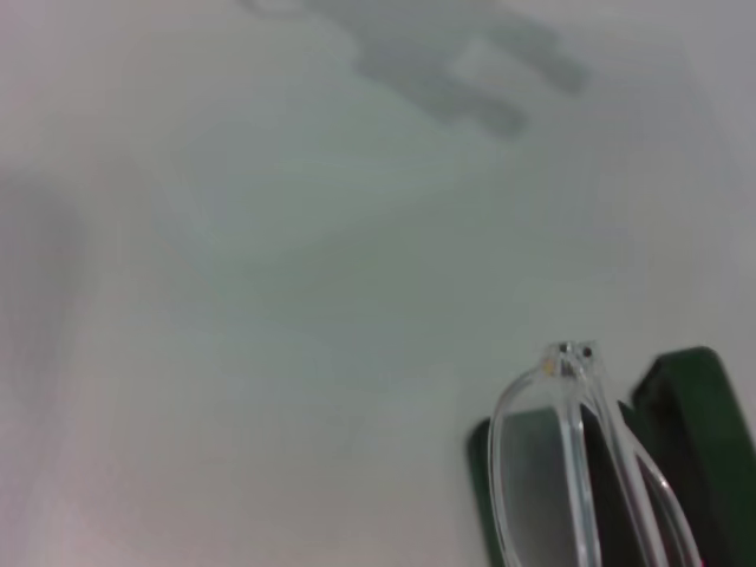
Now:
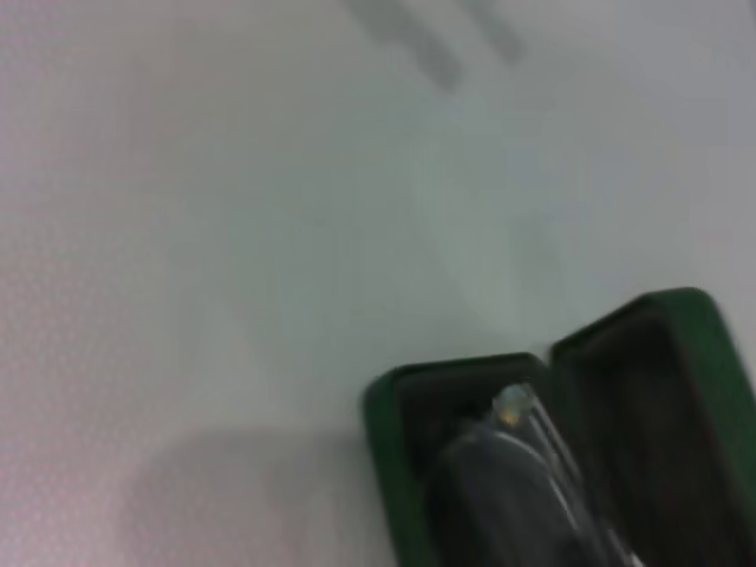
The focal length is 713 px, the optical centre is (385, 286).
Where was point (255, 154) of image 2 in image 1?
[364, 286]
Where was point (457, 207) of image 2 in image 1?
[548, 291]
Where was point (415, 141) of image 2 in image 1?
[505, 240]
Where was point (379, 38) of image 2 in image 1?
[468, 156]
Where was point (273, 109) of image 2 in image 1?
[377, 245]
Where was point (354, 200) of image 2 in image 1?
[450, 305]
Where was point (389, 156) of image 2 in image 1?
[480, 259]
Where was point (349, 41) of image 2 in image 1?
[440, 168]
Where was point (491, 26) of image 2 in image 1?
[581, 110]
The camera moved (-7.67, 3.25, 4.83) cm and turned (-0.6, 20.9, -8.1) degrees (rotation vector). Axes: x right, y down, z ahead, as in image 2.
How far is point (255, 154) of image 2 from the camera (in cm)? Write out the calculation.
In image 1: (364, 286)
Lens distortion: small
With the camera's turn undone = (364, 286) rotated by (0.6, -20.9, 8.1) degrees = (90, 255)
Shift in x = 90 - 255 = -165 px
Pixels from centre = 90 - 385 = -295 px
Depth = (focal length · move right - pixels from centre · move ahead) / shift = (713 · (-7.67) - (-295) · 4.83) / (-165) = (-5468.71 - (-1424.85)) / (-165) = -4043.86 / (-165) = 24.5 cm
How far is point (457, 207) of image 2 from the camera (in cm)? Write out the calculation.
In image 1: (548, 291)
Lens distortion: small
With the camera's turn undone = (548, 291) rotated by (0.6, -20.9, 8.1) degrees = (284, 288)
Shift in x = 284 - 457 = -173 px
Pixels from centre = 284 - 385 = -101 px
Depth = (focal length · move right - pixels from centre · move ahead) / shift = (713 · (-7.67) - (-101) · 4.83) / (-173) = (-5468.71 - (-487.83)) / (-173) = -4980.88 / (-173) = 28.8 cm
